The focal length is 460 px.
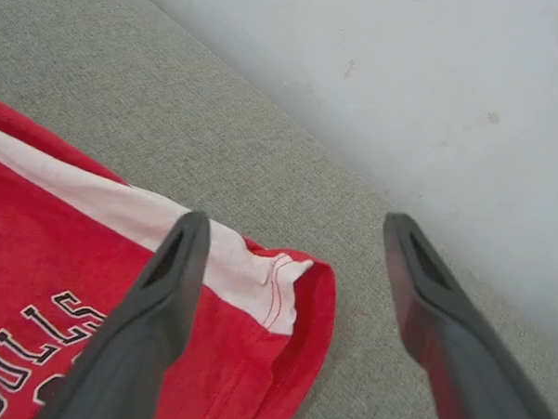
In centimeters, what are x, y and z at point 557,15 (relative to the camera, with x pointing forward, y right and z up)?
(26.4, 17.2, 12.0)

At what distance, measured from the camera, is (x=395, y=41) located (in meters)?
0.350

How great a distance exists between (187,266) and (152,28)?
0.337 meters

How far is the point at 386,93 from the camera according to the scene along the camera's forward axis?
0.387 metres

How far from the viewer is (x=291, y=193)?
12.41 inches

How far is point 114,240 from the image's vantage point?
0.248 meters

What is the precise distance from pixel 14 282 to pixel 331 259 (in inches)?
6.77

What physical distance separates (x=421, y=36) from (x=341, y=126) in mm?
131

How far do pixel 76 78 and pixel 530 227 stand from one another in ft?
1.208

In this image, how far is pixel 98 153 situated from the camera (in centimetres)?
28.1

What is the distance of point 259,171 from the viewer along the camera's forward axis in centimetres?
31.7

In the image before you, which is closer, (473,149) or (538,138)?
(538,138)

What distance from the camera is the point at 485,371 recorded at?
0.225ft

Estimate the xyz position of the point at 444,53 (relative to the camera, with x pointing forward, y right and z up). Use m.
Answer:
(0.330, 0.124, 0.117)

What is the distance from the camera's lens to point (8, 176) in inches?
9.48

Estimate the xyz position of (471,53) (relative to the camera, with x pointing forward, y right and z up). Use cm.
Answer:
(31.6, 13.9, 11.2)

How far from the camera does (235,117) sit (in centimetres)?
34.3

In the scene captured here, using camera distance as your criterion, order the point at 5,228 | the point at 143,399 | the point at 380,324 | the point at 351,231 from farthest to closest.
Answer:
the point at 351,231, the point at 380,324, the point at 5,228, the point at 143,399

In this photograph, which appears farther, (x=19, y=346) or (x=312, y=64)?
(x=312, y=64)

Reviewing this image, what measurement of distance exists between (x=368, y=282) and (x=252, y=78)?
0.285 metres

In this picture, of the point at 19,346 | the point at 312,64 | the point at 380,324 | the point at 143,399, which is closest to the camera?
the point at 143,399

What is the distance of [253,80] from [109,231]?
0.954ft

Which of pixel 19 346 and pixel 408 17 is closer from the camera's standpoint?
pixel 19 346
